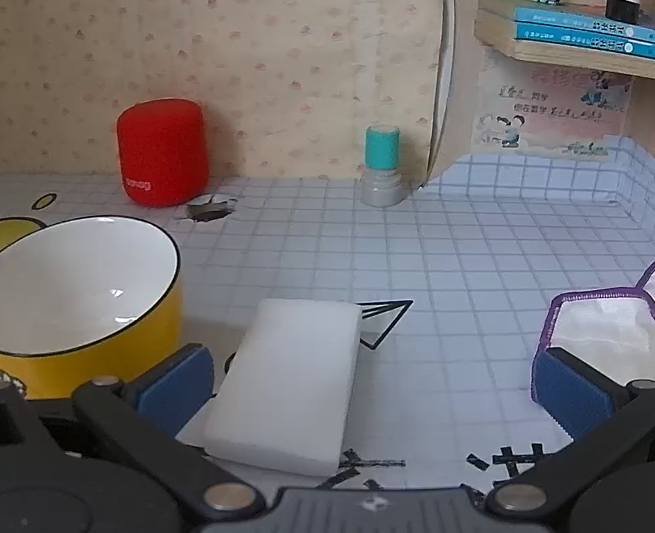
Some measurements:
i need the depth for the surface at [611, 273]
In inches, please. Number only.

12.3

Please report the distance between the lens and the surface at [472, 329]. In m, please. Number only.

0.273

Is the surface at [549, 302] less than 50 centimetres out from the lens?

Yes

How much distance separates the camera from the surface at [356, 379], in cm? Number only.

24.5

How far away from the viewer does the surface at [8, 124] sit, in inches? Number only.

17.1

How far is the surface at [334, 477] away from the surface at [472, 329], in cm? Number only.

12.4

